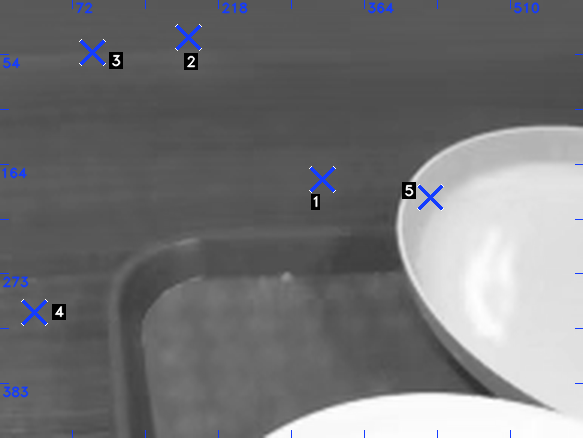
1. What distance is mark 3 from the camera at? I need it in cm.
Approximately 59.2 cm
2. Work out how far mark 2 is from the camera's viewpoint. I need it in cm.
Approximately 60.4 cm
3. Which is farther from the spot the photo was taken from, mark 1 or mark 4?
Mark 1
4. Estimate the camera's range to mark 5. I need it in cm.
Approximately 43.6 cm
